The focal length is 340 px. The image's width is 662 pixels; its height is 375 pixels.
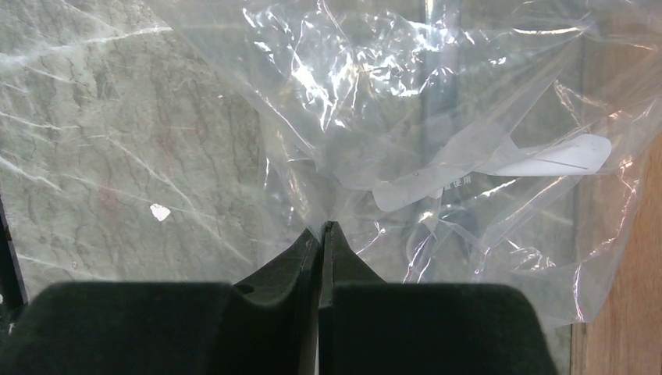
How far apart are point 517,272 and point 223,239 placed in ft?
0.60

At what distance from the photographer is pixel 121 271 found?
18.3 centimetres

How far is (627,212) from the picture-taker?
0.686 ft

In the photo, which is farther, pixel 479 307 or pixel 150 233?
pixel 150 233

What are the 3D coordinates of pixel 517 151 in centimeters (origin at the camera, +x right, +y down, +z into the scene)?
(10.3, -1.9, 19.2)

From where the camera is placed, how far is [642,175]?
0.665 ft

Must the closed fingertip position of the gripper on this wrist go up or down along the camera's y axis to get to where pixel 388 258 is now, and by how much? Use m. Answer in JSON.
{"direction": "down", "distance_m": 0.024}

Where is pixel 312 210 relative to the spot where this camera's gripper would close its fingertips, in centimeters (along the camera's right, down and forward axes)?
(-0.8, -0.5, 3.8)

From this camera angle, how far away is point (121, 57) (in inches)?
6.14

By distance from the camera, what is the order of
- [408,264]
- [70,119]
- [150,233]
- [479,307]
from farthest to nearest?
1. [408,264]
2. [150,233]
3. [70,119]
4. [479,307]

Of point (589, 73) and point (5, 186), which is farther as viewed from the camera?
point (589, 73)

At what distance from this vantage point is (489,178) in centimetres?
19.3

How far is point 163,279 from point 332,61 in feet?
0.49

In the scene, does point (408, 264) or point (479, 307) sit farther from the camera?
point (408, 264)

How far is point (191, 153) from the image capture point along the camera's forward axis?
6.78 inches

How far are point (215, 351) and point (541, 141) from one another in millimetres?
213

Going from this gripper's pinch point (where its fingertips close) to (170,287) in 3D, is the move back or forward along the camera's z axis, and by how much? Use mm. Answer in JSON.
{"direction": "back", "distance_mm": 116}

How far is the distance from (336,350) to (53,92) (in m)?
0.19

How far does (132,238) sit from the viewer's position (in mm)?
179

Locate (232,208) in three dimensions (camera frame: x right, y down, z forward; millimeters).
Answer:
(-57, 12, 183)

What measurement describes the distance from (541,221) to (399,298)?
21.2 cm

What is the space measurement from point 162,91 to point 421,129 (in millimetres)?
132

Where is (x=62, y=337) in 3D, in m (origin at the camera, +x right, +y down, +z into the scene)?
(-0.025, 0.014, 0.030)

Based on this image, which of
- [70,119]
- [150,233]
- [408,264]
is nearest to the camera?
[70,119]

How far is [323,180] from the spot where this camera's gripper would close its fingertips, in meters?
0.04

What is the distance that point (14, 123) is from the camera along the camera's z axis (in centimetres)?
15.7

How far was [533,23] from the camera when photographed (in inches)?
6.95
